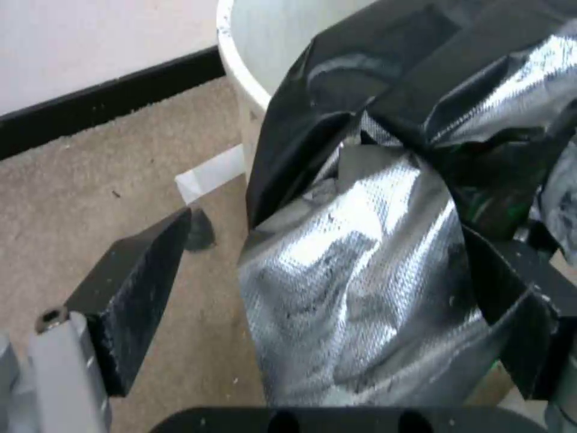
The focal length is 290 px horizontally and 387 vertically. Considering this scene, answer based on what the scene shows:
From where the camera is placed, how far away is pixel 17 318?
0.36 meters

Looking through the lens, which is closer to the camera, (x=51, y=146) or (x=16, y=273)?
(x=16, y=273)

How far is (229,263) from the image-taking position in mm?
429

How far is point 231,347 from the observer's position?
0.37 meters

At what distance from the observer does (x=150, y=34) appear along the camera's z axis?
50.1 centimetres

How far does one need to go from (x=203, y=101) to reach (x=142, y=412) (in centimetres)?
42.5

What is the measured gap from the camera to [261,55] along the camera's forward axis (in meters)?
0.27

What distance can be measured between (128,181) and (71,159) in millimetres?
107

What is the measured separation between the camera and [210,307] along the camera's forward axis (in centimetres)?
39.5

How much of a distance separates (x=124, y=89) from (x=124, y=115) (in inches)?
1.55

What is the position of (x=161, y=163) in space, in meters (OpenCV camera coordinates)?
(-0.216, -0.070, 0.504)

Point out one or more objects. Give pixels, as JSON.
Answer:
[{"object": "bag", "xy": [360, 271]}]

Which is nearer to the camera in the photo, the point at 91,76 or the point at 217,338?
the point at 217,338

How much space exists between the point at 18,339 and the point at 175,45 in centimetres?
41.3

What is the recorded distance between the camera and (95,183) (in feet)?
1.55

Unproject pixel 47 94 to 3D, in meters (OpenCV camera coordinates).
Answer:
(-0.385, -0.149, 0.467)

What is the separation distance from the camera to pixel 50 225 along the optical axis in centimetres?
43.0
